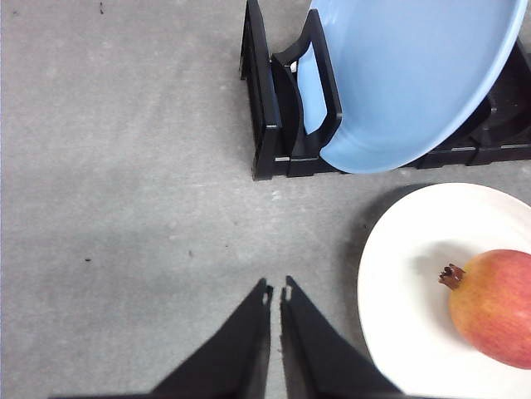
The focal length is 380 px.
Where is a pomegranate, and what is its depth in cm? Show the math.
Location: (489, 303)
Edges: (484, 253), (484, 353)
Size in the image = 353 − 253 = 100 px
Real size ≈ 6.7 cm
Depth = focal length × real size ÷ size in the image = 380 × 6.7 ÷ 100 = 25.5 cm
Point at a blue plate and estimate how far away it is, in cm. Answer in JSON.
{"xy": [417, 62], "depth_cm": 26.2}
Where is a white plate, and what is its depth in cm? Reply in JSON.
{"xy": [441, 224], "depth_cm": 33.0}
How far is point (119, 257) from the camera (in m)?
0.284
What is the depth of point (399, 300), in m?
0.301
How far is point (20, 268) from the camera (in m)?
0.270
